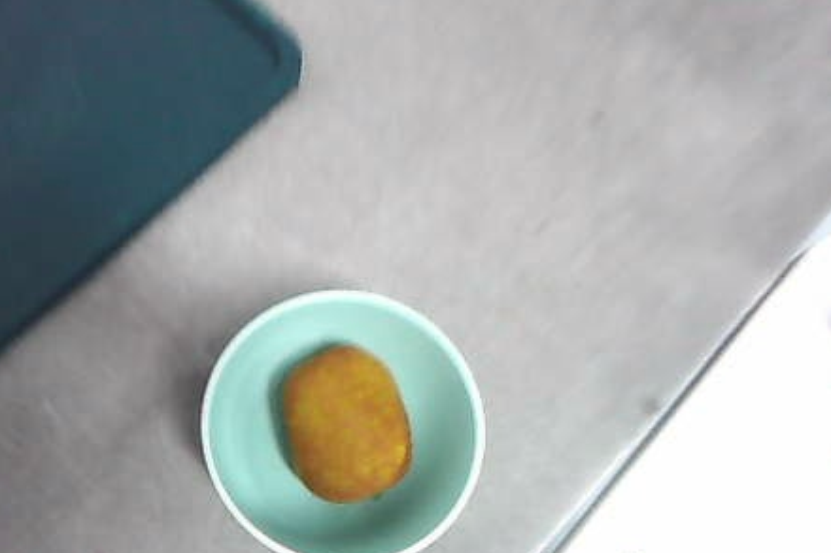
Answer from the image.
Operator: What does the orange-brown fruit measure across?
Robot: Best guess: 5.4 cm.
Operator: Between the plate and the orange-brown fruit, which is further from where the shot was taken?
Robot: The plate.
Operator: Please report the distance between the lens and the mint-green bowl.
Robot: Estimated at 39.4 cm.
